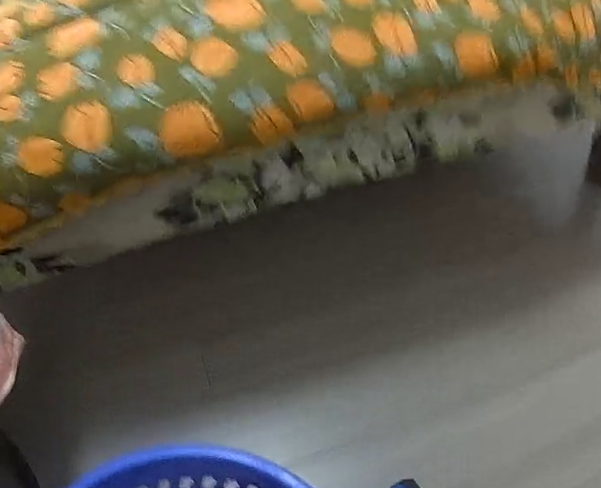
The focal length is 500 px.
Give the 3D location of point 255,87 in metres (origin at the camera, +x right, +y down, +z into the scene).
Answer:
(-0.033, -0.136, 0.421)

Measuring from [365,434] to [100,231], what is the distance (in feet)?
1.303

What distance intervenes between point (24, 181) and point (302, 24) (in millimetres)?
285

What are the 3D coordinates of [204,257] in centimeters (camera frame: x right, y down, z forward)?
(-15.0, 2.1, 78.3)

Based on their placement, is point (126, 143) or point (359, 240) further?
point (359, 240)

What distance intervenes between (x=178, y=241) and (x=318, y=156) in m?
0.326

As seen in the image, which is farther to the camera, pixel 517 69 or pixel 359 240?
pixel 359 240

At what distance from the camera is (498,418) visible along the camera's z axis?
577 millimetres

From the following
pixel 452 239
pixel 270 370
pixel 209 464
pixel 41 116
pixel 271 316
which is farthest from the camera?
pixel 452 239

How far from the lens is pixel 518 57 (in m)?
0.475

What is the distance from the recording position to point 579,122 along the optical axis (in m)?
0.710

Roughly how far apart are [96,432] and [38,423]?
0.304 ft

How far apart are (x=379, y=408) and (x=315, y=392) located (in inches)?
3.32

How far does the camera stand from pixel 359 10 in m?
0.445

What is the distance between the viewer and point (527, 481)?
51.7 cm

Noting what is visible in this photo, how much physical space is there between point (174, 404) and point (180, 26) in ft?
1.478

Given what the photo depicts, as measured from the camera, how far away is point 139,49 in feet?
1.350

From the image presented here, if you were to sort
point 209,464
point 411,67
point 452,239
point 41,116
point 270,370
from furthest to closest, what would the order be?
point 452,239, point 270,370, point 411,67, point 41,116, point 209,464

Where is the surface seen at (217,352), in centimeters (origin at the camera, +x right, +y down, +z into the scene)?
(-11.0, 14.6, 65.9)

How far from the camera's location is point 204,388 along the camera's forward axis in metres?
0.620

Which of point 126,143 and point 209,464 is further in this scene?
point 126,143

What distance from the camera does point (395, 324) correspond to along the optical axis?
680 millimetres

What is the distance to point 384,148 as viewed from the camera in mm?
627
